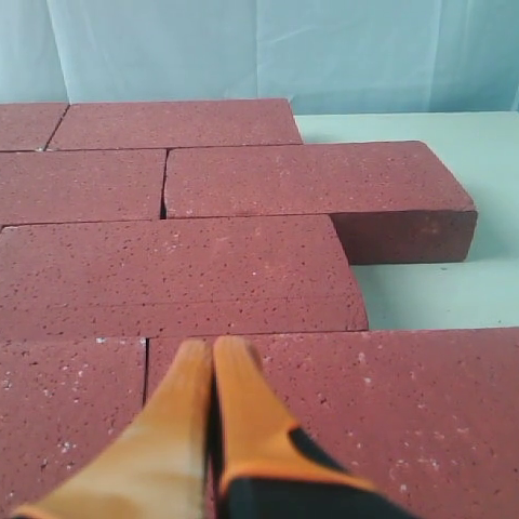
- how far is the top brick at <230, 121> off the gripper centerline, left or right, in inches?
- right 0.7 inches
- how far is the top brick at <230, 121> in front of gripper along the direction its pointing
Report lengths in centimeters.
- 43.9 centimeters
